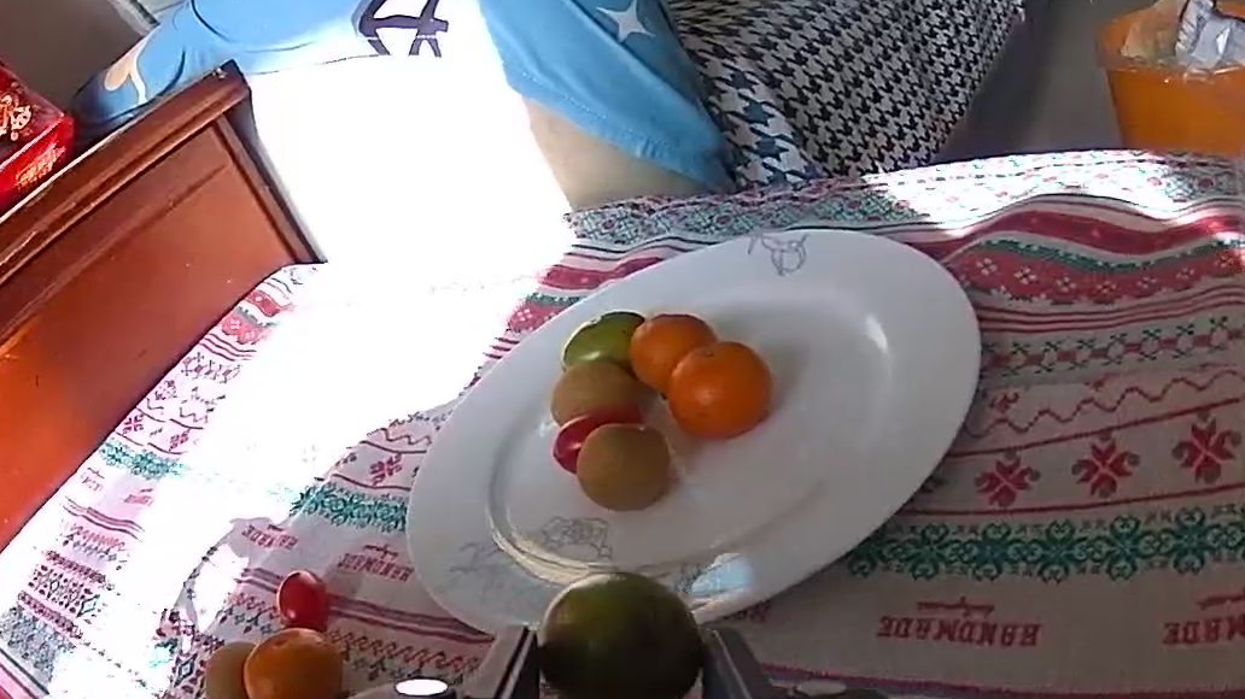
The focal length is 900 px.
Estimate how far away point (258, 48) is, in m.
0.512
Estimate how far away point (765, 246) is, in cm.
35.7
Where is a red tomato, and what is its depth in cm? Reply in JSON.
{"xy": [577, 429], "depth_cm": 29.4}
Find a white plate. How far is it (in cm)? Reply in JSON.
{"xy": [865, 332], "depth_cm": 29.6}
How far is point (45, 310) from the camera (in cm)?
46.9
